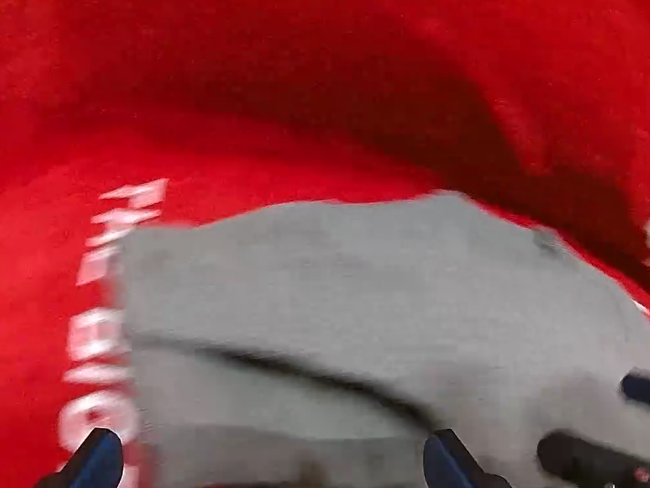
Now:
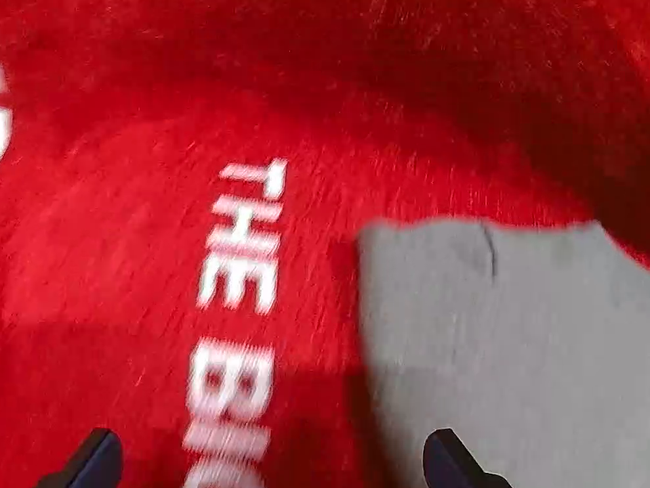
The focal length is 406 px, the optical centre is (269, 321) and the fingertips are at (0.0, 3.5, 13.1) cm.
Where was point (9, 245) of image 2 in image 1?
out of view
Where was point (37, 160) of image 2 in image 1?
out of view
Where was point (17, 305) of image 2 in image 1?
out of view
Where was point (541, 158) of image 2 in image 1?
[384, 145]
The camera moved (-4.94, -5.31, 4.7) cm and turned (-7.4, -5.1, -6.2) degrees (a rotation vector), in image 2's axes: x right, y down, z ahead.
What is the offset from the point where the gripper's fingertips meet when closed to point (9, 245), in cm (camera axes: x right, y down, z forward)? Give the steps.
Match in image 1: out of view, so can't triangulate
Depth: about 19.6 cm
Right of the camera: about -15.0 cm
Down from the camera: about -4.4 cm
From the fingertips = (right, down, depth) - fingertips = (-15.0, -4.4, 19.6) - (0.0, 3.5, 13.1) = (-15.0, -7.9, 6.5) cm
Between the fingers? no
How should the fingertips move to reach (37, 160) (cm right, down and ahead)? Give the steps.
Match in image 1: out of view, so can't triangulate
Depth: about 21.5 cm
Right of the camera: about -14.9 cm
Down from the camera: about -10.4 cm
From the fingertips = (right, down, depth) - fingertips = (-14.9, -10.4, 21.5) - (0.0, 3.5, 13.1) = (-14.9, -13.9, 8.4) cm
Between the fingers? no
